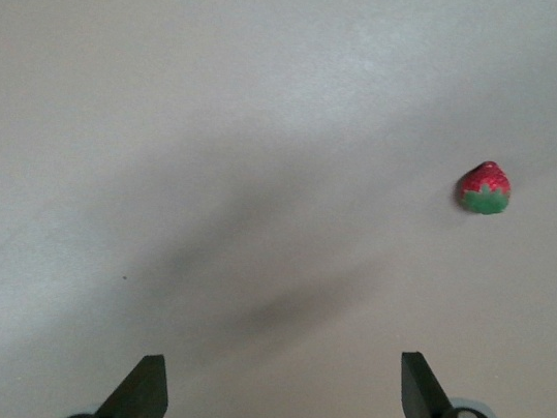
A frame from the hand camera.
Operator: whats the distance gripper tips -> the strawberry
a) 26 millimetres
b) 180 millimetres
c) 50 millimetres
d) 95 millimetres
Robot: b
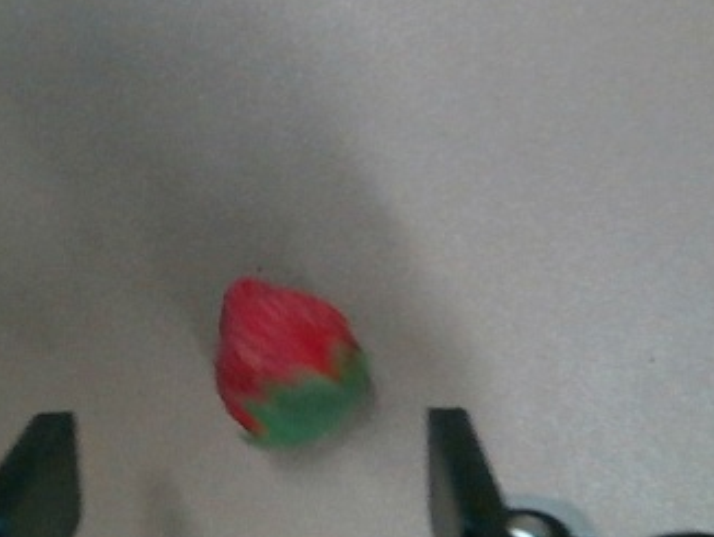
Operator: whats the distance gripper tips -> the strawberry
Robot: 19 millimetres.
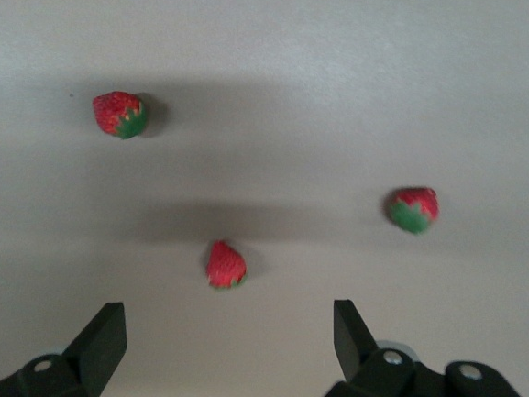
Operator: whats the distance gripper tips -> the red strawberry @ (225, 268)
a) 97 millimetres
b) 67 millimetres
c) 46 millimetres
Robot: a
